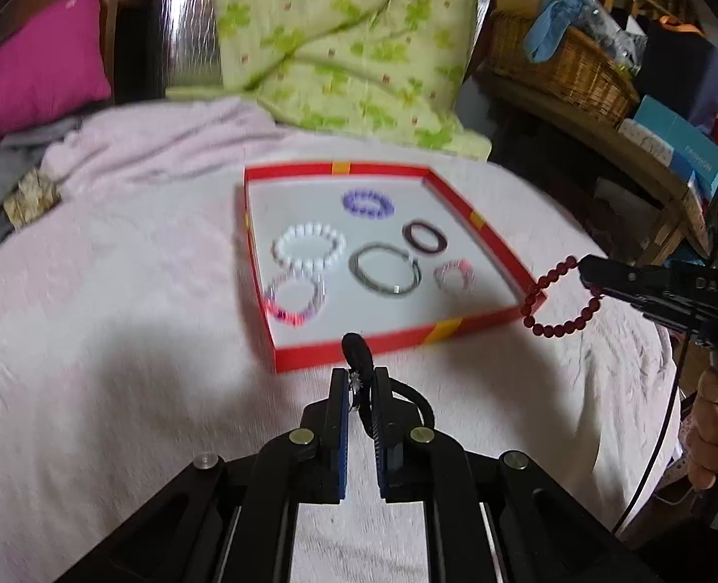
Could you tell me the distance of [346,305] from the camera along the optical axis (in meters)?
0.243

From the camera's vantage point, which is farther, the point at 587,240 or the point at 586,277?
the point at 587,240

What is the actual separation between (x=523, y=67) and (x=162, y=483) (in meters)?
0.974

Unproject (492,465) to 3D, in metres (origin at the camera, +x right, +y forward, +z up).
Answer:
(0.037, 0.068, -0.047)

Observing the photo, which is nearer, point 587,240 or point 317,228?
point 317,228

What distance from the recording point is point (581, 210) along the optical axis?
760mm

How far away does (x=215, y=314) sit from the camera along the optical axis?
216 millimetres

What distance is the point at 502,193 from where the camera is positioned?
1.770 ft

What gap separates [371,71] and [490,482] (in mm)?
851

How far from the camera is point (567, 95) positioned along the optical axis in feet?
1.664

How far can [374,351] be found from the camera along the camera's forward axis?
0.688 ft

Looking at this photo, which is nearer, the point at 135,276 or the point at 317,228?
the point at 135,276

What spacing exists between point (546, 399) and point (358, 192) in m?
0.309

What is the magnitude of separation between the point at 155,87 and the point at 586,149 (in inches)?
54.57

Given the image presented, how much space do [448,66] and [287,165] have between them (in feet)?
2.418

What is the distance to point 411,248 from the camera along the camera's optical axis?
0.310 m

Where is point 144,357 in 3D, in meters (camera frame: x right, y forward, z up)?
(-0.152, 0.175, -0.046)

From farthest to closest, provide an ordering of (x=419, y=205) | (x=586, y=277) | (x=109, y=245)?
(x=419, y=205) > (x=109, y=245) > (x=586, y=277)

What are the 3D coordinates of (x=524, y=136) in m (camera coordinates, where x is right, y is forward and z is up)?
(0.640, 0.949, 0.603)

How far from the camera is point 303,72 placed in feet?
2.089

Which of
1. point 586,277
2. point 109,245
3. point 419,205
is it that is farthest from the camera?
point 419,205

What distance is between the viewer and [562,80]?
489 mm

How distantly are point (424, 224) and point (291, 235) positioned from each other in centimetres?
15.2
